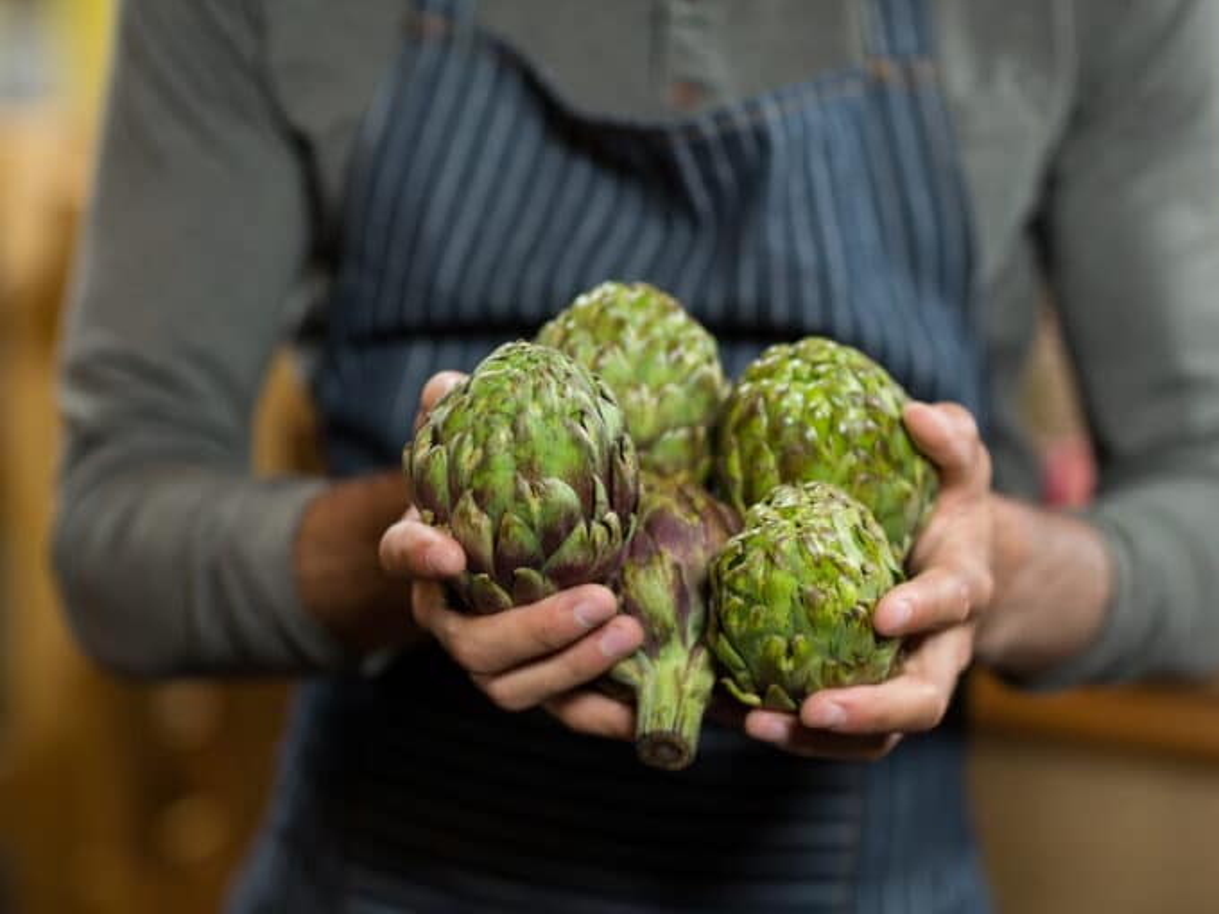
max dimension of the artichoke stem:
43 mm
true width of the artichoke stem:
24 mm
